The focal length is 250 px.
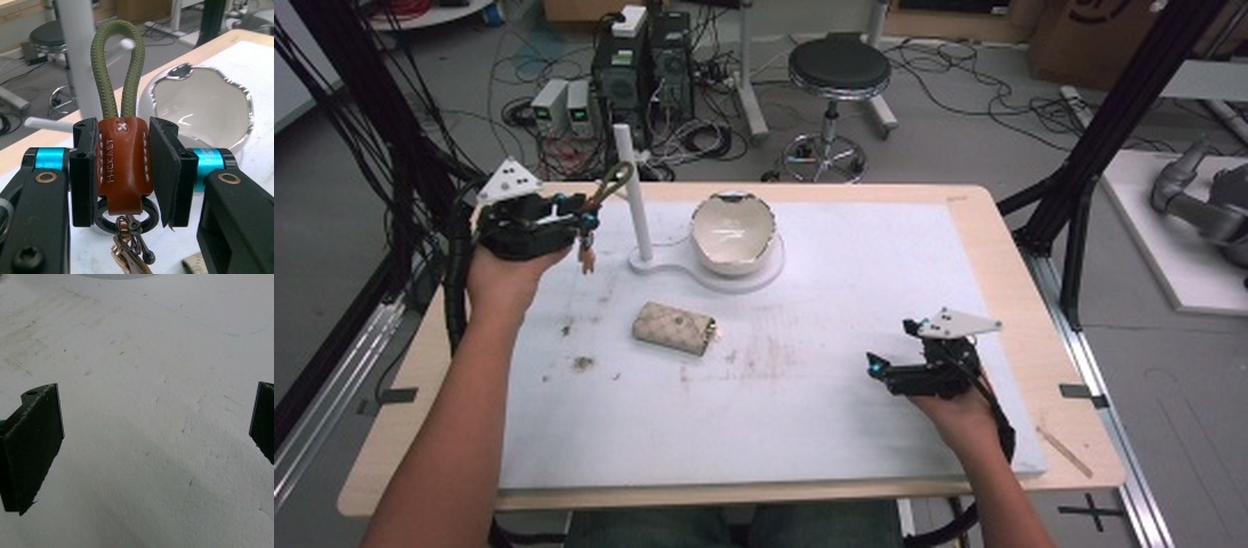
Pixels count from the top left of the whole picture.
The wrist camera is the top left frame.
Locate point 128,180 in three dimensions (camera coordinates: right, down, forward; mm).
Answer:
(-4, 17, 98)

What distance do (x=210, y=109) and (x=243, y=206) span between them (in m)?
0.301

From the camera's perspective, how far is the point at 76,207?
0.082 metres

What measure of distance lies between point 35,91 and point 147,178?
1725 mm

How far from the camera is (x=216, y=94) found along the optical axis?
1.131 feet

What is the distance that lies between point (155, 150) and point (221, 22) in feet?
5.110

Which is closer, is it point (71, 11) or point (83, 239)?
point (71, 11)

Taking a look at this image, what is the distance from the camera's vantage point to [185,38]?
230.5 cm

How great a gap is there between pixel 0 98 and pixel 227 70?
1466mm

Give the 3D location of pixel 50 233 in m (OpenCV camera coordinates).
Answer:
(-0.018, 0.021, 0.051)

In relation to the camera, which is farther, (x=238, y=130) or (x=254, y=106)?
(x=254, y=106)

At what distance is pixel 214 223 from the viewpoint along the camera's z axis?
7.8 centimetres

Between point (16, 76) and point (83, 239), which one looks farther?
point (16, 76)

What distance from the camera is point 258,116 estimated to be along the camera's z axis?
0.433 metres

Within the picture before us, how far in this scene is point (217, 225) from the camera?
7.7 cm

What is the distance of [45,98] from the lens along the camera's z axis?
5.166 ft

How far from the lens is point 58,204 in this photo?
60 mm
